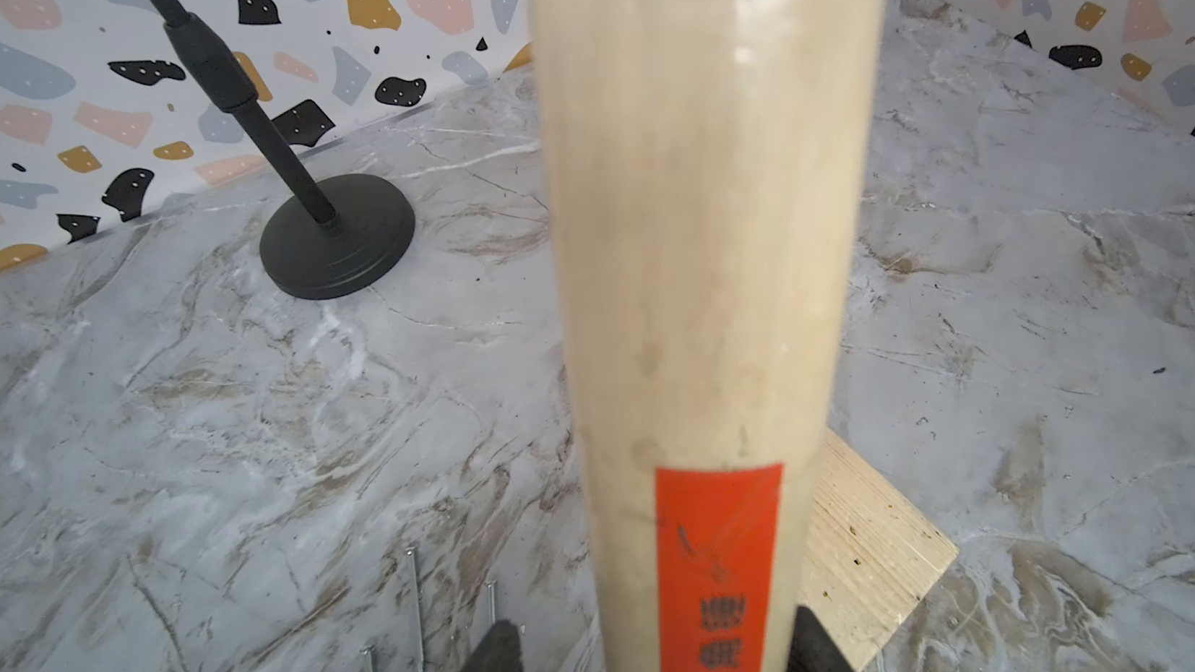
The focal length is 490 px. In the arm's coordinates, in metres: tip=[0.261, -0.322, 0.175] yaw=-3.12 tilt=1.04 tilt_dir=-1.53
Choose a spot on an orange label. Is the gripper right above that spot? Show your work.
Orange label: pixel (719, 577)
Going straight down, the gripper lands at: (633, 643)
Offset right in the image ≈ 0.012 m
Offset up in the image ≈ 0.004 m
Image right, in the arm's axes = (cos(yaw), sin(yaw)) = (cos(-3.12), sin(-3.12)) = (-1.000, -0.022)
Image up, in the arm's axes = (-sin(yaw), cos(yaw)) = (0.022, -1.000)
Move = offset right × image right + offset up × image up = 0.012 × (-1.000, -0.022) + 0.004 × (0.022, -1.000) = (-0.012, -0.004) m
Target = tip + move = (0.261, -0.322) + (-0.012, -0.004) = (0.249, -0.326) m
Length of the move = √((-0.012)² + (-0.004)²) = 0.013 m
Lined up (within 0.02 m)? 0.013 < 0.02, so yes
